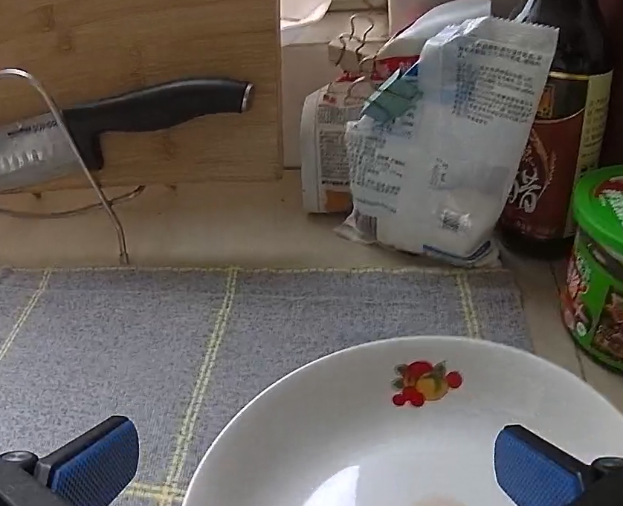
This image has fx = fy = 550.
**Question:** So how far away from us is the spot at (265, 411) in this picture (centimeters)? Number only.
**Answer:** 21.6

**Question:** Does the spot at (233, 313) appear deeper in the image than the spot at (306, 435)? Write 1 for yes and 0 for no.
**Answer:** 1

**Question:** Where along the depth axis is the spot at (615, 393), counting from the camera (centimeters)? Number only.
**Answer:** 25.1

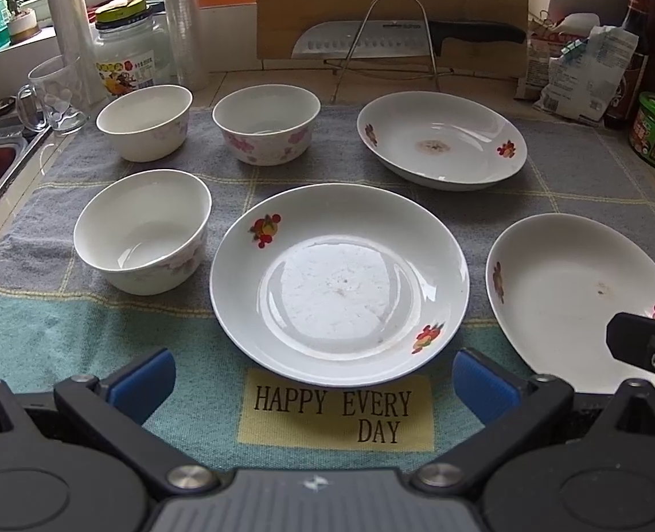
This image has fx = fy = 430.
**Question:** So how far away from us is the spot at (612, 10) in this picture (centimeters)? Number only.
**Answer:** 46.2

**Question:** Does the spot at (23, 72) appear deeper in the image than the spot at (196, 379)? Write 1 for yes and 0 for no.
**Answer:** 1

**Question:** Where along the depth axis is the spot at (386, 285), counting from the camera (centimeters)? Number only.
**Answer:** 31.5

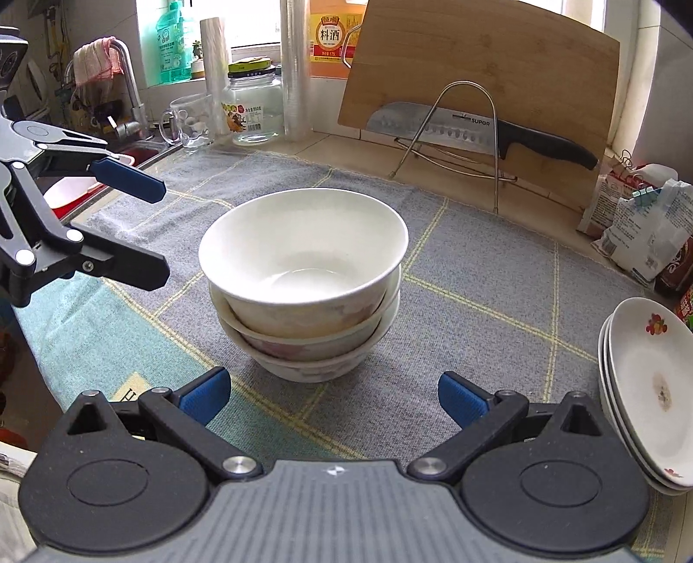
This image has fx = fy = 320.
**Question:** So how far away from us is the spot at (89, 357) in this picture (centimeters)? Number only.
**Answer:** 21.0

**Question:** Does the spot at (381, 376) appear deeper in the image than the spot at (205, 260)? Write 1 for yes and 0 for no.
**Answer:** 1

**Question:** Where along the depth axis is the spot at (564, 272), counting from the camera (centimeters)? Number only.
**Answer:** 28.2

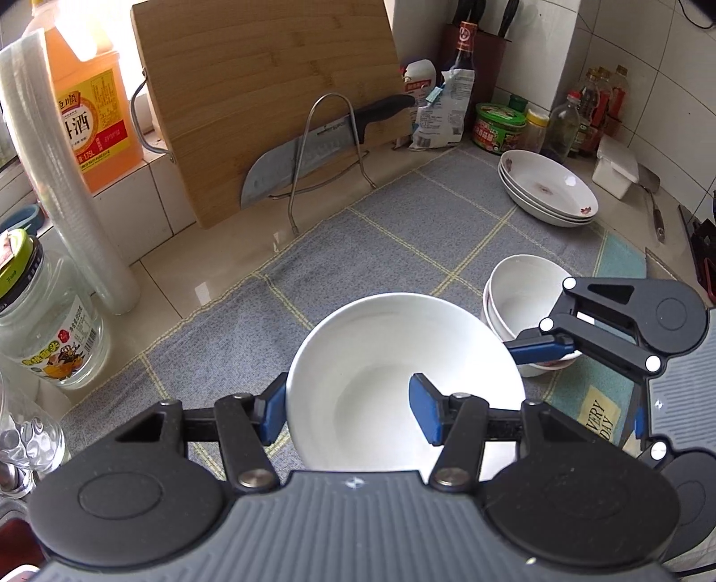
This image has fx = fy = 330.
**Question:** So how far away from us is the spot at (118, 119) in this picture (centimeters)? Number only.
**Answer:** 23.7

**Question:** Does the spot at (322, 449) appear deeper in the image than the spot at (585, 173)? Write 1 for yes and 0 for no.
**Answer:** 0

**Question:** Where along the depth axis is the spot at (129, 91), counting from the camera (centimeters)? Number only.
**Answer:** 29.0

